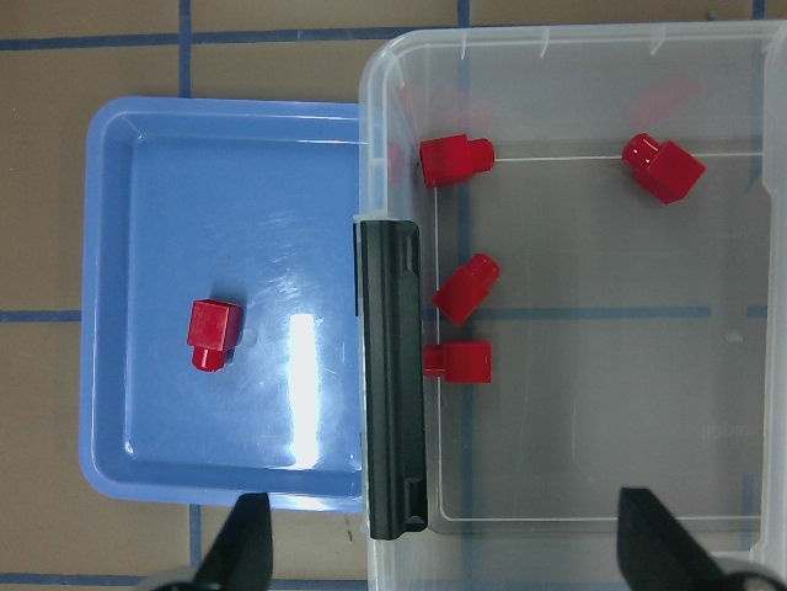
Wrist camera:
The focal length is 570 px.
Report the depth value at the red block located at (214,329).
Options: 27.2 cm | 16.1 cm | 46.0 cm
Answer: 46.0 cm
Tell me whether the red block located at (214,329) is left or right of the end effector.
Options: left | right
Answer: left
